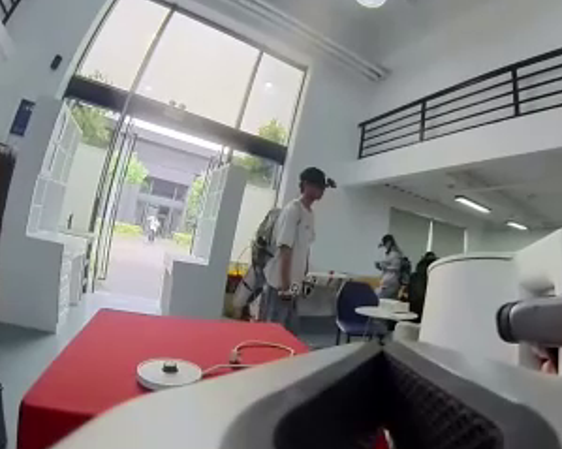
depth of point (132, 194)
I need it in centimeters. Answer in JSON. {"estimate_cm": 382}
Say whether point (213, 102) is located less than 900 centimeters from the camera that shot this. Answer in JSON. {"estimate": true}
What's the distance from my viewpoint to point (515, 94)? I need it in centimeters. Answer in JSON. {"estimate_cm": 214}
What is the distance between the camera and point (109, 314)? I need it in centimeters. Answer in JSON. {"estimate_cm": 85}
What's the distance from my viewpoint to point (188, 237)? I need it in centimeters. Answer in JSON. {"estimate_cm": 411}
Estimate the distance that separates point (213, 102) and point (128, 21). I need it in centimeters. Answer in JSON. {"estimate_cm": 171}
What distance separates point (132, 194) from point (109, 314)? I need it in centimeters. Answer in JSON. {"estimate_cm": 338}
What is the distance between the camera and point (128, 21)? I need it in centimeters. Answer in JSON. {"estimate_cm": 341}
